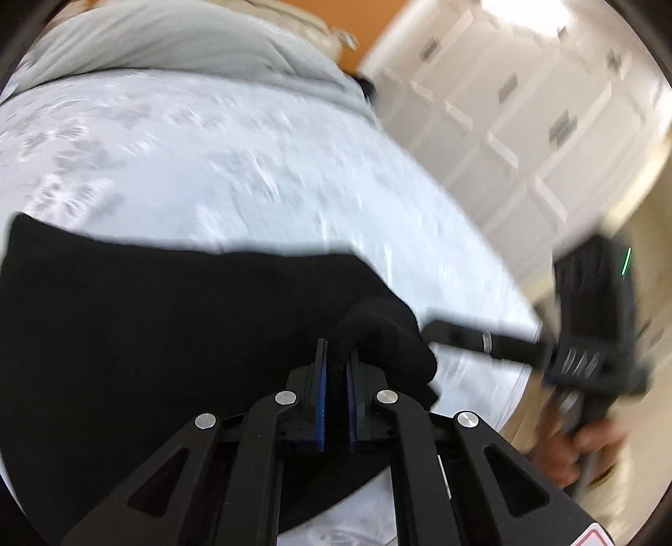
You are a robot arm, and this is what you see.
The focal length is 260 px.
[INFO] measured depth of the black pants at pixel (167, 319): 13.7 centimetres
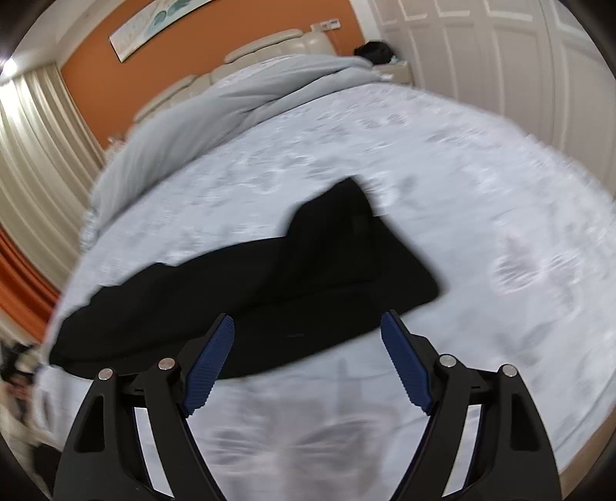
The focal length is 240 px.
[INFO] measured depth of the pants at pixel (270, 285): 25.9 centimetres
